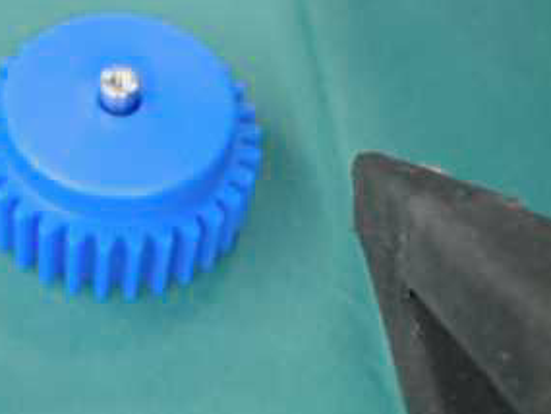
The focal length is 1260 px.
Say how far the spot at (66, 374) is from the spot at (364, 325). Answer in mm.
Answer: 92 millimetres
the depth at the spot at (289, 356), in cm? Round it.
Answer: 38 centimetres
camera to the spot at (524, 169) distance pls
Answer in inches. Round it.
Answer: 17 inches
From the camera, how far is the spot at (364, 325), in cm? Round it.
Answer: 39 centimetres
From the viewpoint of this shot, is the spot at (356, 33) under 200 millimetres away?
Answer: No
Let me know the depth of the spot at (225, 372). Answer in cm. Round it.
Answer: 37 centimetres
